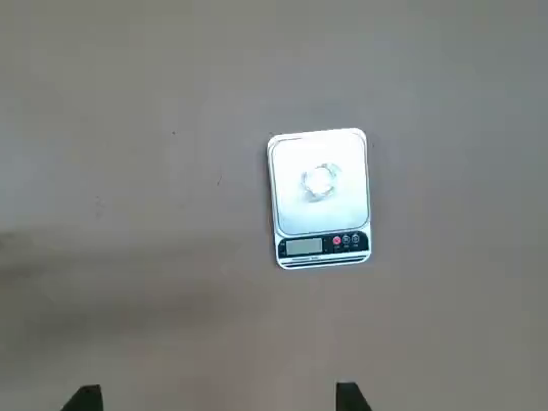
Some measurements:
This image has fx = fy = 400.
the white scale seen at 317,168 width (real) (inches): 5.6
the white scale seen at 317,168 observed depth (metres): 0.578
